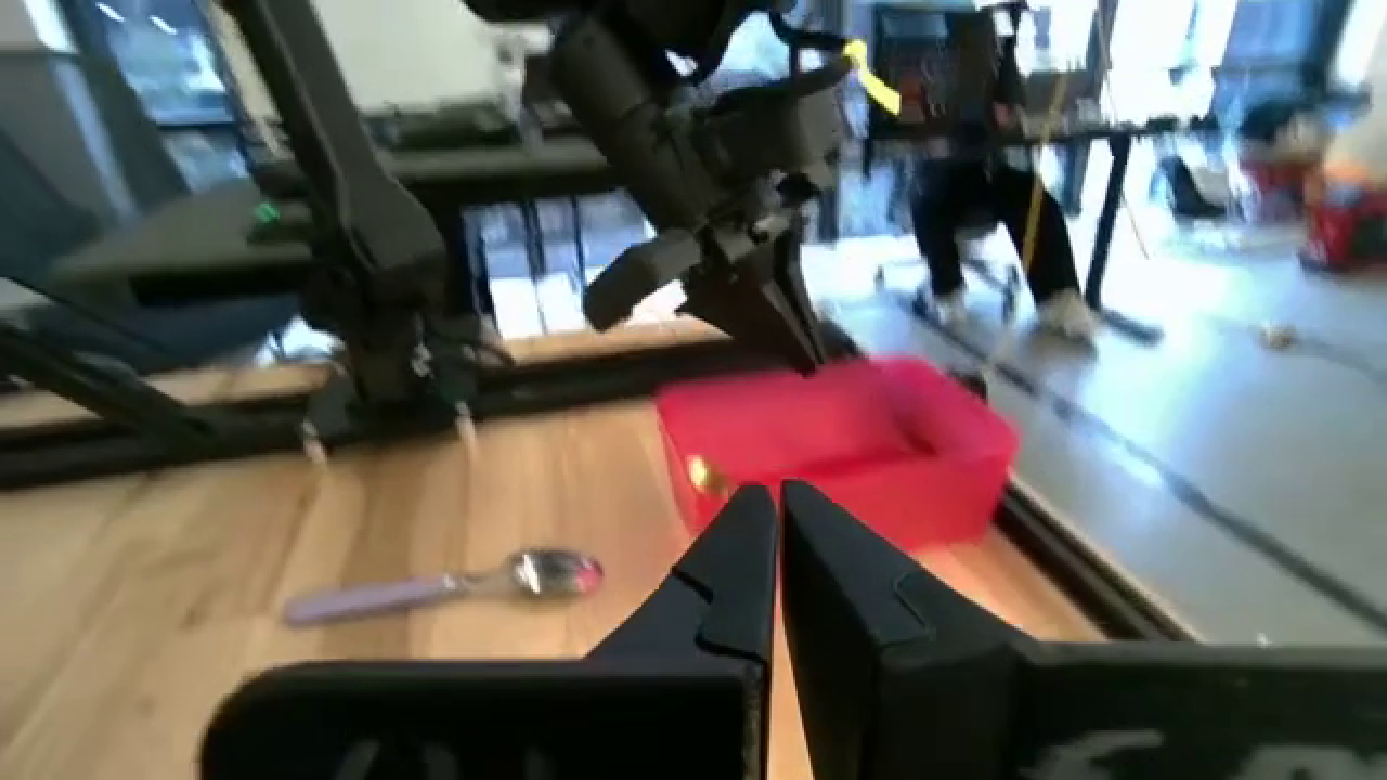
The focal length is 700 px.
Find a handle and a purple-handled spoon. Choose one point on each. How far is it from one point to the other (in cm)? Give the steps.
Handle: pixel (386, 596), depth ≈ 37.4 cm
Purple-handled spoon: pixel (542, 573), depth ≈ 38.3 cm
Gap in the image plane ≈ 8.3 cm
Depth gap = 38.3 − 37.4 = 0.9 cm
Distance = √(gap in the image plane² + depth gap²) = √(8.3² + 0.9²) = 8.3 cm
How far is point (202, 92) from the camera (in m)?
2.752
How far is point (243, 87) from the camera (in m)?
2.548
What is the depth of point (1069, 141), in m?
2.336
